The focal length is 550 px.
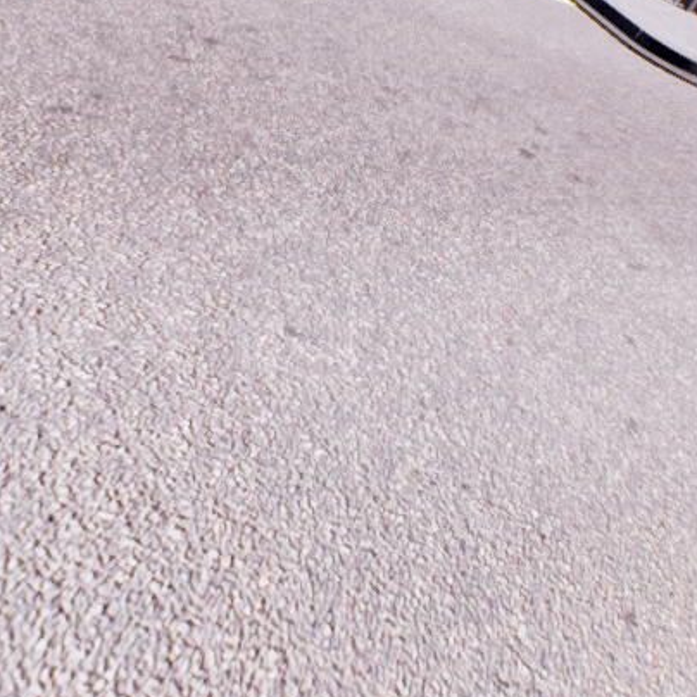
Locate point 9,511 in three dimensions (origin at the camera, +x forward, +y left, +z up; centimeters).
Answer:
(180, 97, -45)

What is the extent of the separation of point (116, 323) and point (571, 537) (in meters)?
2.00

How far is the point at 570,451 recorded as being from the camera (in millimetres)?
2517

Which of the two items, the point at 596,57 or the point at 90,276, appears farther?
the point at 596,57

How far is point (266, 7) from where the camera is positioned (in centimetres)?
473

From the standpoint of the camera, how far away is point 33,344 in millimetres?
2142

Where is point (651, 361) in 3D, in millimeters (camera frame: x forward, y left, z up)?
(3109, -1795, -73)

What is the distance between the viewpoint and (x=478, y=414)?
2.50 metres

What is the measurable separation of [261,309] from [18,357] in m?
0.90

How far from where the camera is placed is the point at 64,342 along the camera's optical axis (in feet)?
7.15

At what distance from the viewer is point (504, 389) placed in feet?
8.68

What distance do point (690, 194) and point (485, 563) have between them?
15.4 ft

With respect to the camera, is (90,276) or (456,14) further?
(456,14)

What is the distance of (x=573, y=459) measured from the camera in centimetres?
249

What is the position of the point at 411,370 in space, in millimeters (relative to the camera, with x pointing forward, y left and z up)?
(2556, -302, -88)

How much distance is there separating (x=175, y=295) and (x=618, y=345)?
243 cm

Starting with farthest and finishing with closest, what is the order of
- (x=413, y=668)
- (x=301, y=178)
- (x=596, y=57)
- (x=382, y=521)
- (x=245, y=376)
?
1. (x=596, y=57)
2. (x=301, y=178)
3. (x=245, y=376)
4. (x=382, y=521)
5. (x=413, y=668)

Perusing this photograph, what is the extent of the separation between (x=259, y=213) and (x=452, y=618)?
2.07 metres

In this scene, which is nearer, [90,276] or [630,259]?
[90,276]

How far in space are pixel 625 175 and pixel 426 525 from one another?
13.8 ft

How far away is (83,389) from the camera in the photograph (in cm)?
209

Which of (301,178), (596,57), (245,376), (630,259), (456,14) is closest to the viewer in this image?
(245,376)

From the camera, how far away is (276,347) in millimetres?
2428
